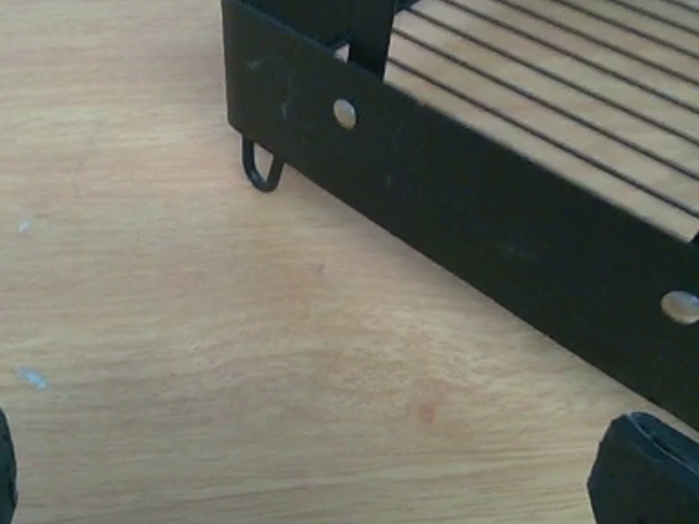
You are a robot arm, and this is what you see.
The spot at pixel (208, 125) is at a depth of 27.5 centimetres.
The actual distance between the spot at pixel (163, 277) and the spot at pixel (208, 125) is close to 7.7 centimetres.
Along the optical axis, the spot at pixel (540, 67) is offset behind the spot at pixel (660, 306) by 14.9 centimetres.
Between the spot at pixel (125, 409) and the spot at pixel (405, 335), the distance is 8.4 centimetres.
